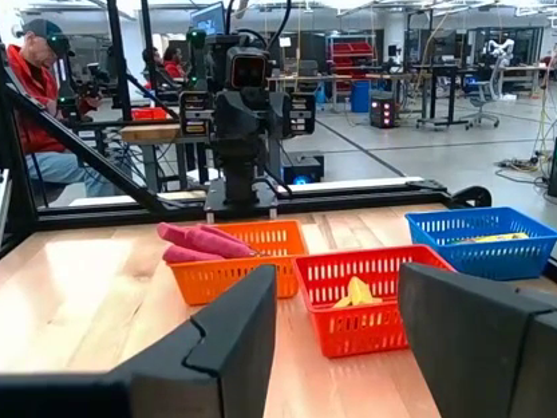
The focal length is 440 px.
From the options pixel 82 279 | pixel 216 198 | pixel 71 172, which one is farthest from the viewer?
pixel 71 172

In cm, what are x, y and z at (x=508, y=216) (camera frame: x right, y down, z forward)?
(30.8, 1.0, 56.6)

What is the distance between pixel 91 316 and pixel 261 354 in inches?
17.64

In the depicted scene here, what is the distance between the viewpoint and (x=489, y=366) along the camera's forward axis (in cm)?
6.5

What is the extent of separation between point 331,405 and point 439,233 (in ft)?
1.044

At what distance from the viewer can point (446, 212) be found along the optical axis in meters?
0.567

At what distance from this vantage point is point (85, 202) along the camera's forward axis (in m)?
0.826

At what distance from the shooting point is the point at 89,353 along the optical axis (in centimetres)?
41.6

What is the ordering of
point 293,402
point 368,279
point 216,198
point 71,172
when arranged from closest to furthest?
point 293,402 → point 368,279 → point 216,198 → point 71,172

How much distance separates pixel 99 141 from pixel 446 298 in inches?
83.28

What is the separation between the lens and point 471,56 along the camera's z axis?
4.642 m

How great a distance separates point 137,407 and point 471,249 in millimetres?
492

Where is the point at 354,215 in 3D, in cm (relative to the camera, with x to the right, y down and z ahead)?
(13.2, 1.0, 75.2)

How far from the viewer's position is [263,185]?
0.807 m

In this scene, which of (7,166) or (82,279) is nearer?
(82,279)

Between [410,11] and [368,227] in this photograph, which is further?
[410,11]

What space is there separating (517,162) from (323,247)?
3981 millimetres

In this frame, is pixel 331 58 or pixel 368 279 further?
pixel 331 58

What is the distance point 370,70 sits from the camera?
4.711 metres

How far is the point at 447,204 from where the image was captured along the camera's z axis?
0.749m

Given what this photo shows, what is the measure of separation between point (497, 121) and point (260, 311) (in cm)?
557.5

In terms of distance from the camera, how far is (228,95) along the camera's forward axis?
0.562 meters

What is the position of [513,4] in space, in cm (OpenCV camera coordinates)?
(247.4, -215.0, 441.8)
